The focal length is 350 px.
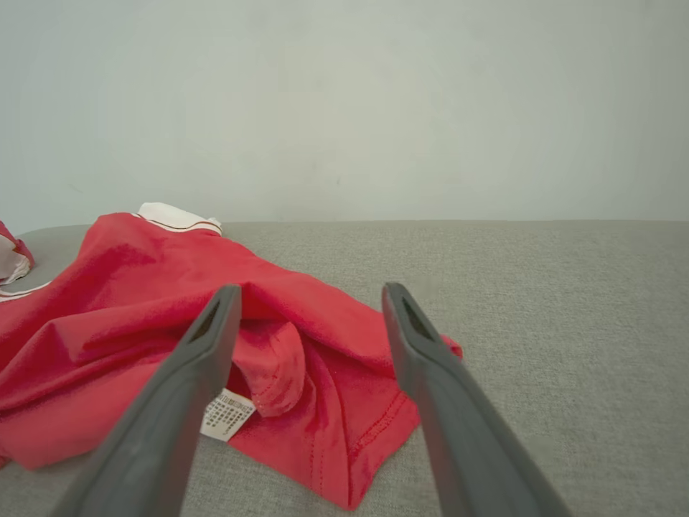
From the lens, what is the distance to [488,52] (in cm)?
45.6

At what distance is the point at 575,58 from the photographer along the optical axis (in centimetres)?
44.2

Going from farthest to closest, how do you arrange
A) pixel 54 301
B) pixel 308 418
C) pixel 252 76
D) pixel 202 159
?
pixel 202 159
pixel 252 76
pixel 54 301
pixel 308 418

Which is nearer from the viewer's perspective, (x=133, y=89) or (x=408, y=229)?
(x=408, y=229)

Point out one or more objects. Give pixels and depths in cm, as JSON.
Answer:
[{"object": "shirt", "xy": [116, 315], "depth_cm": 20.1}]

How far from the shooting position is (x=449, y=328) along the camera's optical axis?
9.64 inches

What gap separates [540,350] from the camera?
0.23 metres

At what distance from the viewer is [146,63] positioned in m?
0.54

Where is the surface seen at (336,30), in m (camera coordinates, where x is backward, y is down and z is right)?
(-0.471, -0.309, -0.010)

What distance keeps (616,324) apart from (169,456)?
0.28m

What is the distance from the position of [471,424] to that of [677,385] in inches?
8.37

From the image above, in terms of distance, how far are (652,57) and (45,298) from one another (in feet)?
2.24

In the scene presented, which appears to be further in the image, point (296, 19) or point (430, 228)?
point (296, 19)

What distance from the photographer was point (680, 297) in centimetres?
26.1

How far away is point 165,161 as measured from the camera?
61.7 cm

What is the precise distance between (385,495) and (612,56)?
54.4 centimetres

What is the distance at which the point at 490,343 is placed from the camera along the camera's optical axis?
9.14 inches

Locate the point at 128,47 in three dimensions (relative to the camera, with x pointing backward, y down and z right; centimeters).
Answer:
(-52.8, -33.8, -34.4)
